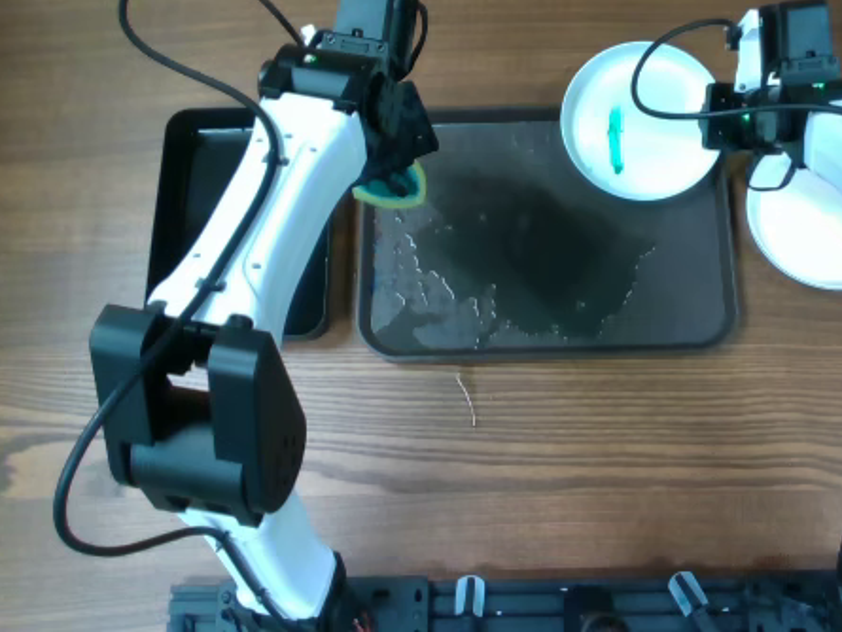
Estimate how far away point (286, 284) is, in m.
0.507
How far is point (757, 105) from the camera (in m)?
0.823
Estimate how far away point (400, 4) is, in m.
0.655
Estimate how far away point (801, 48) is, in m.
0.742
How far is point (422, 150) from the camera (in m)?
0.761
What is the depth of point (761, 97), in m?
0.817
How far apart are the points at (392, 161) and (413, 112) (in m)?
0.047
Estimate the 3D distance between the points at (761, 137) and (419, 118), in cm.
32.3
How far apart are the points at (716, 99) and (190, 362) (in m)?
0.571
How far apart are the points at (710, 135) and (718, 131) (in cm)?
0.9
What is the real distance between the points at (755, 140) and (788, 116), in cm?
13.9
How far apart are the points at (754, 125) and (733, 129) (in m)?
0.045
